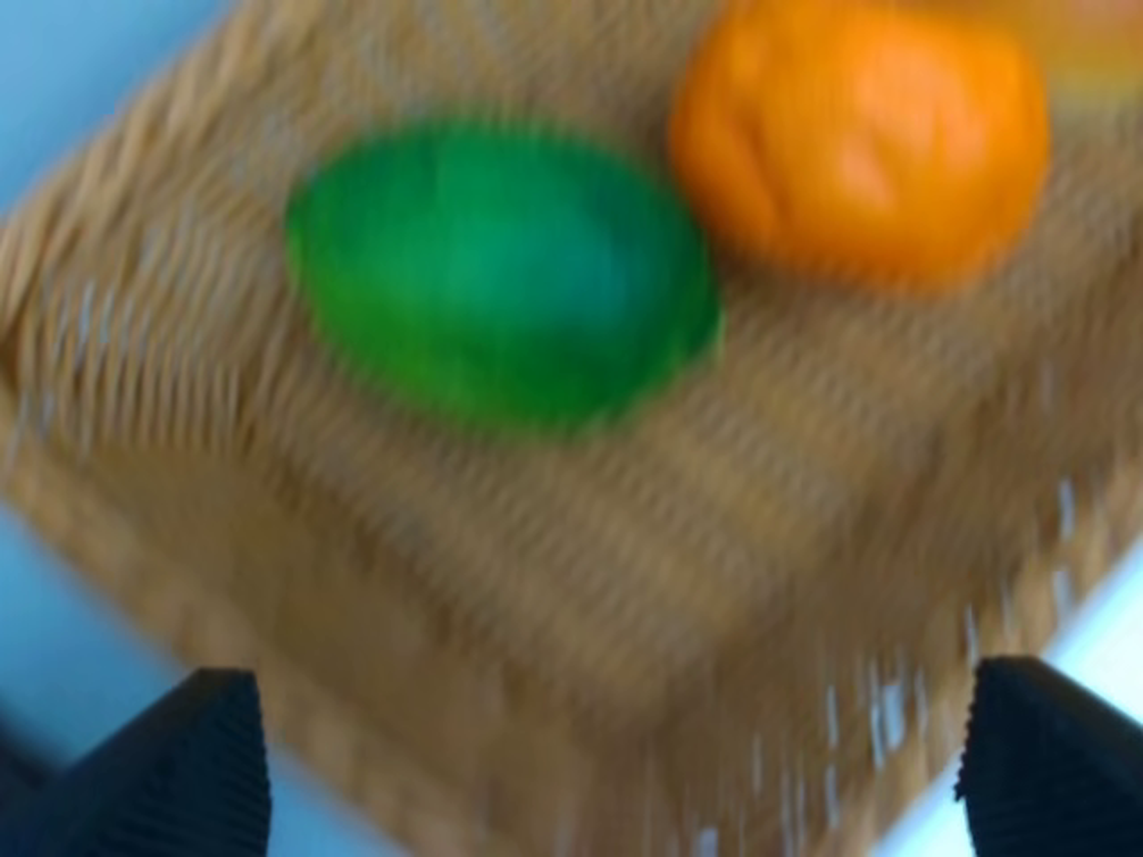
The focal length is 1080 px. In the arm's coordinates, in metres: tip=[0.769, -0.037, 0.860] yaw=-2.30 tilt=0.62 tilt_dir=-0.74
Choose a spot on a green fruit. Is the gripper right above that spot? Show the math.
Green fruit: pixel (500, 268)
Where the gripper would land: (588, 684)
Error right in the picture: about -0.017 m
Error up in the picture: about 0.076 m
Picture right, in the arm's axes = (cos(yaw), sin(yaw)) = (cos(-2.30), sin(-2.30)) = (-0.666, -0.746)
Picture up, in the arm's axes = (-sin(yaw), cos(yaw)) = (0.746, -0.666)
Move = error right * picture right + error up * picture up = -0.017 * (-0.666, -0.746) + 0.076 * (0.746, -0.666) = (0.068, -0.038) m
Goal = tip + move = (0.769, -0.037) + (0.068, -0.038) = (0.837, -0.075) m
Length of the move = sqrt(0.068^2 + (-0.038)^2) = 0.078 m
Lined up (within 0.02 m)? 0.078 >= 0.02, so no
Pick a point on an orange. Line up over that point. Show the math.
Orange: pixel (867, 134)
Where the gripper would land: (588, 684)
Error right in the picture: about 0.042 m
Error up in the picture: about 0.085 m
Picture right, in the arm's axes = (cos(yaw), sin(yaw)) = (cos(-2.30), sin(-2.30)) = (-0.666, -0.746)
Picture up, in the arm's axes = (-sin(yaw), cos(yaw)) = (0.746, -0.666)
Move = error right * picture right + error up * picture up = 0.042 * (-0.666, -0.746) + 0.085 * (0.746, -0.666) = (0.035, -0.088) m
Goal = tip + move = (0.769, -0.037) + (0.035, -0.088) = (0.804, -0.125) m
Length of the move = sqrt(0.035^2 + (-0.088)^2) = 0.095 m
Lined up before moving (within 0.02 m)? 0.095 >= 0.02, so no
